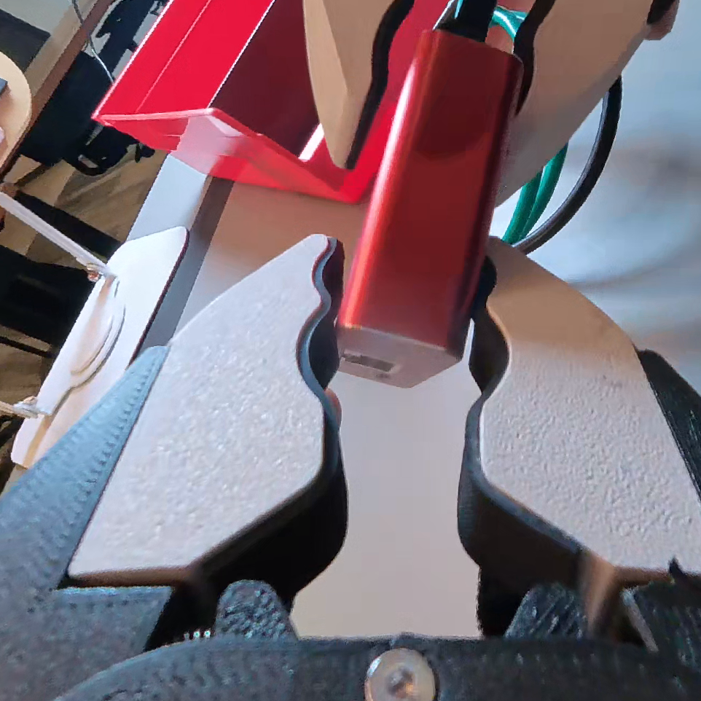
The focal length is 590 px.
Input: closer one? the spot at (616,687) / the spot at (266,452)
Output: the spot at (616,687)
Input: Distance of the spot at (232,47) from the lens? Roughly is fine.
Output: ~21 inches
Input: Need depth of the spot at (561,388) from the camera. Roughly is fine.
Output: ~3 inches
